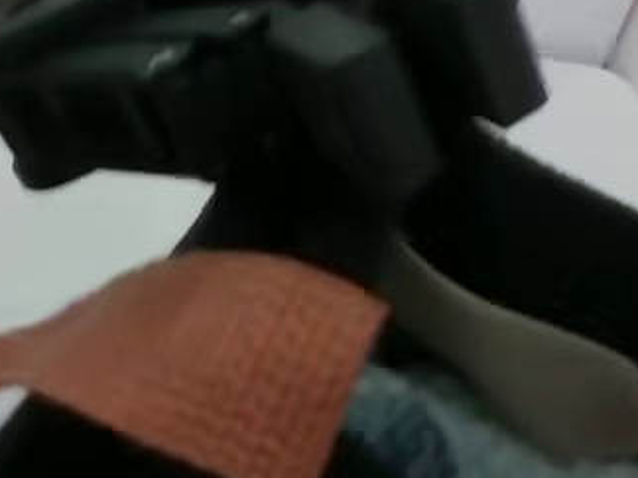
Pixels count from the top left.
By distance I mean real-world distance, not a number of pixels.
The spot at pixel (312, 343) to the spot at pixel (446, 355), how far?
7.9 cm

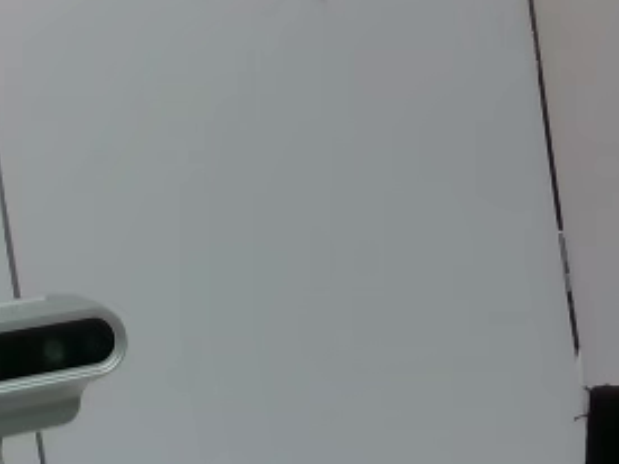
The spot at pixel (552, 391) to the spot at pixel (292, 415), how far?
20.1 cm

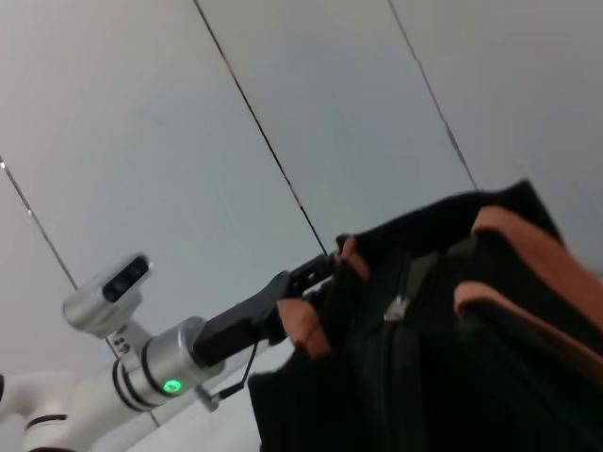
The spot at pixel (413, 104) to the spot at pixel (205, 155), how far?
39.9 cm

